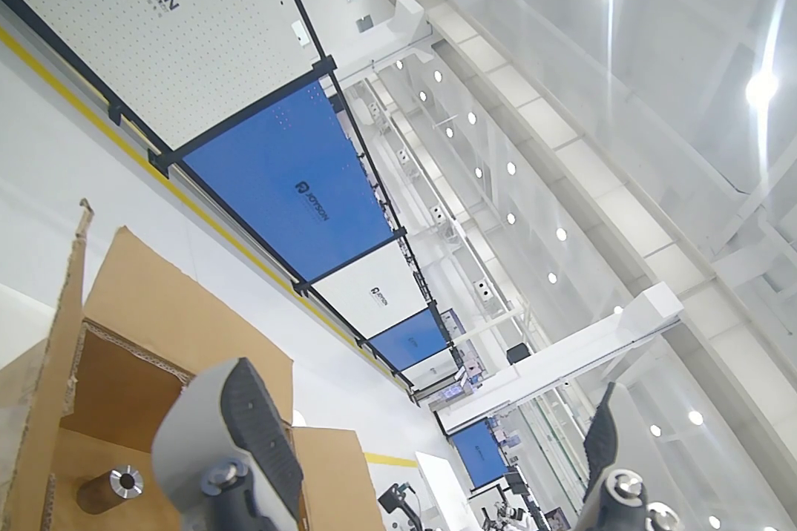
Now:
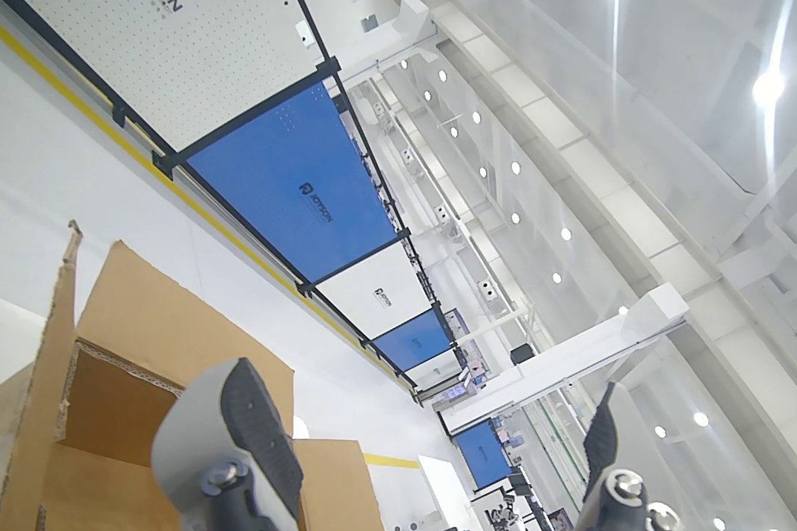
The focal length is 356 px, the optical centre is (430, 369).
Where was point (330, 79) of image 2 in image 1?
[326, 78]
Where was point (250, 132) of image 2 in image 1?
[246, 130]
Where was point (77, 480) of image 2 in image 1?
[80, 463]
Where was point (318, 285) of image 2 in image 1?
[314, 284]
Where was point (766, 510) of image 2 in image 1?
[761, 508]
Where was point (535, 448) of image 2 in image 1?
[531, 447]
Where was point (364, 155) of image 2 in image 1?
[360, 155]
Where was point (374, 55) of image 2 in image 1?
[369, 55]
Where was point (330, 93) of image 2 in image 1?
[326, 92]
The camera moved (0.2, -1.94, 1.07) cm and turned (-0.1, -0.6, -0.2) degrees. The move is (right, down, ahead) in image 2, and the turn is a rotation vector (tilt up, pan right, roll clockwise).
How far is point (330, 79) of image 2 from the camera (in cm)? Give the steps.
Same point in image 1: (326, 78)
Lens distortion: too large to triangulate
Depth ~ 202.0 cm
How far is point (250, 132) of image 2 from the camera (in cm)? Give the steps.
Same point in image 1: (246, 130)
Lens distortion: too large to triangulate
Depth ~ 203.3 cm
